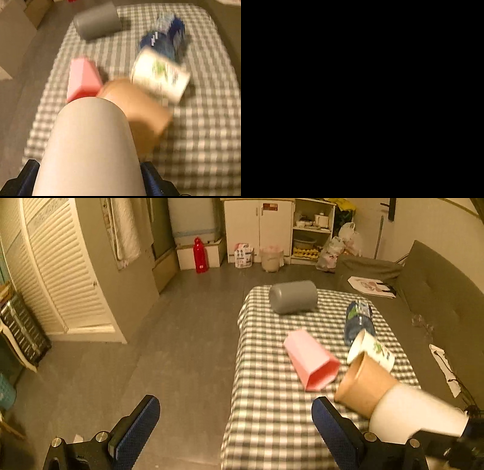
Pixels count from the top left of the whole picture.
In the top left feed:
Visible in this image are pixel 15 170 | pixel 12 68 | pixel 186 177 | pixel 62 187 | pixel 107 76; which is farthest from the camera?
pixel 12 68

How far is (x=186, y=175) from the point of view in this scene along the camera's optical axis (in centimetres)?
21.9

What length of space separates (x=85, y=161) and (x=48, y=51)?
1351 millimetres

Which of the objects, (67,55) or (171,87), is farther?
(67,55)

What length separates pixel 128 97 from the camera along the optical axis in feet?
0.699

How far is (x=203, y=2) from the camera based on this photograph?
82.4 centimetres

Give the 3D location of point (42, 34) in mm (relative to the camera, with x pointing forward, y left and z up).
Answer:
(1431, 687, 607)

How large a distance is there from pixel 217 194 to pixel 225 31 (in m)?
0.694

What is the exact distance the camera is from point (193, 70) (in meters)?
0.310

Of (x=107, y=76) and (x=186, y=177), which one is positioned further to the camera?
(x=107, y=76)

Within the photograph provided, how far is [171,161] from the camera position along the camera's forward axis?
0.770 feet

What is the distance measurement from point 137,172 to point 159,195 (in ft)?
0.061

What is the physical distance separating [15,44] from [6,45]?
0.120 meters

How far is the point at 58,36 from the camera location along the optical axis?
52.85 inches

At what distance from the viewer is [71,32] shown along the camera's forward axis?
45.5 cm

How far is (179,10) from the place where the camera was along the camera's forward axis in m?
0.423

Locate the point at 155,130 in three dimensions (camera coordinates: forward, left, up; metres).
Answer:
(0.197, -0.041, -0.036)
